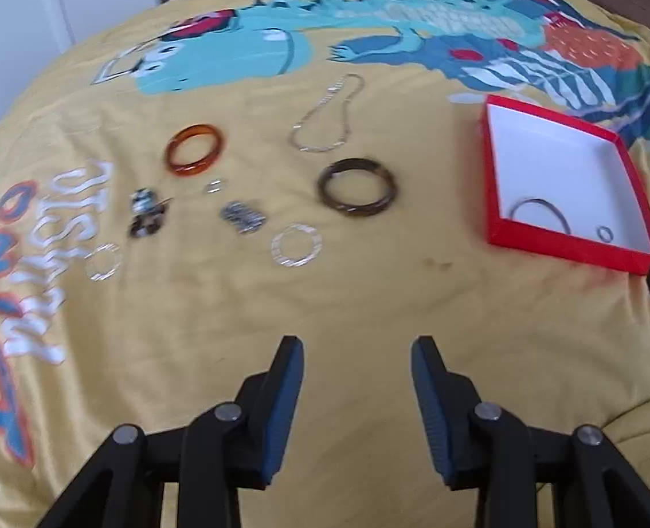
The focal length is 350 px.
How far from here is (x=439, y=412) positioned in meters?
0.079

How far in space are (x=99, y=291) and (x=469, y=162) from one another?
39.9 cm

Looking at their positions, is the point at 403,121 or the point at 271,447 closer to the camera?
the point at 271,447

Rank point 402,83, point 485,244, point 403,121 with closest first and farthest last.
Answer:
1. point 485,244
2. point 403,121
3. point 402,83

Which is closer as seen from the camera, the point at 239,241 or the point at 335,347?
the point at 335,347

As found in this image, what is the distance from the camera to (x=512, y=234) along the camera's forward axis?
0.274 meters

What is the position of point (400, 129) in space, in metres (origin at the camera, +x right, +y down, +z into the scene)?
(0.086, -0.158, 0.385)

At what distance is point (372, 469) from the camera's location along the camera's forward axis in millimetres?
198

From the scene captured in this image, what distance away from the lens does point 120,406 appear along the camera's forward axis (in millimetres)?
220

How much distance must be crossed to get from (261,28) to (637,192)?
71.5cm

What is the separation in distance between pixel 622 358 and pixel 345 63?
0.524 meters

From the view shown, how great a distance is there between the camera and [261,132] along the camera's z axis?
39.3 centimetres

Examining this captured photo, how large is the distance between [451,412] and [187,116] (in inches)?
18.60

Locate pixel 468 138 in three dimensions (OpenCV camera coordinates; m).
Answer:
(0.166, -0.149, 0.372)

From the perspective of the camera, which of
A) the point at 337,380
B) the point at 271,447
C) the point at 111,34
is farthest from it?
the point at 111,34

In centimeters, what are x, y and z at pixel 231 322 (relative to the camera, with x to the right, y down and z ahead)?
(-7.2, 4.5, 26.2)

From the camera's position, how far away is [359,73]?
45.8 centimetres

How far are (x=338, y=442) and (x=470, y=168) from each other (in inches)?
11.72

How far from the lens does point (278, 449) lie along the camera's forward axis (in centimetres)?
7.6

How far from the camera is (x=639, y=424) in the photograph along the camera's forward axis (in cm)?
18.1

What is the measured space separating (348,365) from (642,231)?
0.352 m

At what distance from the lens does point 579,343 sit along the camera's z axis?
9.07 inches

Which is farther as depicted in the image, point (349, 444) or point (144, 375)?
point (144, 375)
